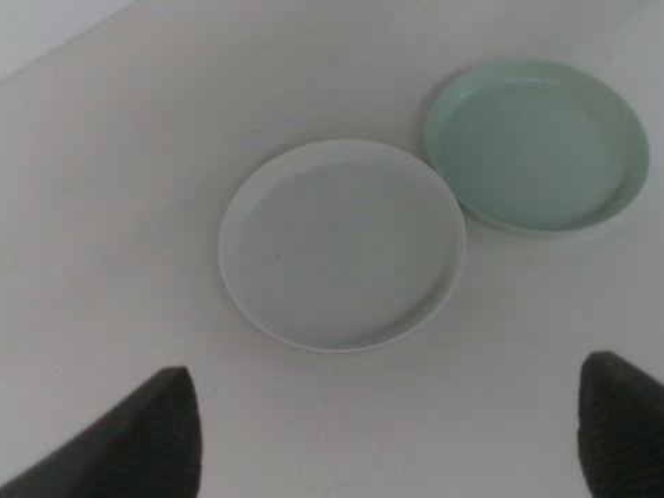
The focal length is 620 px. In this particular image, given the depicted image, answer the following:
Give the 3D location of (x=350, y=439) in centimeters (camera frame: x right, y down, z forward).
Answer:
(1.3, 12.8, 42.0)

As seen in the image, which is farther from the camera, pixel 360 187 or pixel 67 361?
pixel 360 187

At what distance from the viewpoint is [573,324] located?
0.45 meters

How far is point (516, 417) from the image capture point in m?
0.42

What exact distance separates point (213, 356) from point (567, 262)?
10.91 inches

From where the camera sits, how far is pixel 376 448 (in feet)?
1.36

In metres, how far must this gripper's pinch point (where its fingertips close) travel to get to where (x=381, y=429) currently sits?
0.32

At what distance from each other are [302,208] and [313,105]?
130mm

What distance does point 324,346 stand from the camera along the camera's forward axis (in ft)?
1.45

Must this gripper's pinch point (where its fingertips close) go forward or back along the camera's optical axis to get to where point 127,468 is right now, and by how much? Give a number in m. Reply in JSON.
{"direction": "back", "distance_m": 0.028}

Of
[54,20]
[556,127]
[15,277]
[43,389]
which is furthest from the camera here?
[54,20]

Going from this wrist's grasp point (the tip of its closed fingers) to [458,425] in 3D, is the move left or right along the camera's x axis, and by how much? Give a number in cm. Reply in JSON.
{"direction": "right", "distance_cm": 7.3}

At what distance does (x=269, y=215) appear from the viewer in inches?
20.01

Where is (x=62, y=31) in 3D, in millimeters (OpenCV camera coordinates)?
(-263, -214, 641)

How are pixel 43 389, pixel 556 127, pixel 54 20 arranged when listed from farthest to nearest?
pixel 54 20
pixel 556 127
pixel 43 389

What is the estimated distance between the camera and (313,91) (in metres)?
0.60

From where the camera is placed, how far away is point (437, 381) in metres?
0.44

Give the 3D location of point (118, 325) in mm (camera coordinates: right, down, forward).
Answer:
(-155, 56, 471)

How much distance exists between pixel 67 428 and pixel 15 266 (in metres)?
0.15

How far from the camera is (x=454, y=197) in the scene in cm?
49.8

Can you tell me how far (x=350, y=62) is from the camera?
0.62 metres

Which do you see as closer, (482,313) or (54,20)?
(482,313)

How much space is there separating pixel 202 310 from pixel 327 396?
0.377 ft

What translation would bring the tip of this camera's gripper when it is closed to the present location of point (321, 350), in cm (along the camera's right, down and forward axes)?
(-2.0, 4.2, 31.9)

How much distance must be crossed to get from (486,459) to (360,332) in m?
0.12

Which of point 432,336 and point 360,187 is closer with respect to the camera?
point 432,336

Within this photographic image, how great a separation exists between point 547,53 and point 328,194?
0.29 meters
